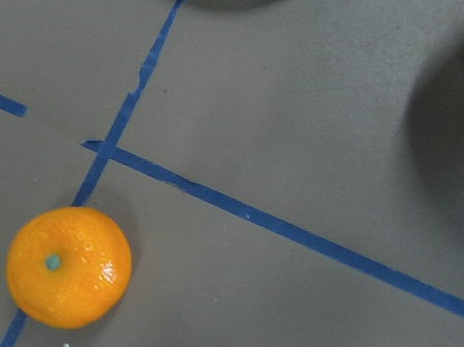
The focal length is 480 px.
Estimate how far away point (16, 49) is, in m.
0.369
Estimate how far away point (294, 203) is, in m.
0.328
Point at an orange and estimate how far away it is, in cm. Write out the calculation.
Location: (69, 265)
Endpoints: (11, 295), (126, 238)
Apparent span = sqrt((126 - 11)**2 + (295 - 238)**2) = 128 px
Physical span ~ 7.6 cm
Depth = focal length * physical span / apparent span = 480 * 7.6 / 128 = 28.5 cm
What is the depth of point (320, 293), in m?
0.316
